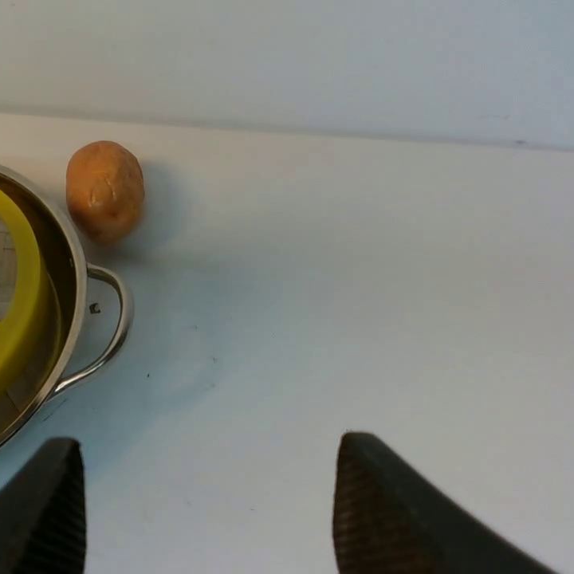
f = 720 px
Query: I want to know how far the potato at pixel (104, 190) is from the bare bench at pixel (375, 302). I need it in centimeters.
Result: They're about 22.0 cm apart.
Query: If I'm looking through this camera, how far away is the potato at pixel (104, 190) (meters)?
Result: I'd estimate 0.541 m.
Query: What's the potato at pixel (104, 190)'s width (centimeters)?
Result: That'd be about 6.0 cm.
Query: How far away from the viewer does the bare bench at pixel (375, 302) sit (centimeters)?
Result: Its depth is about 54.6 cm.
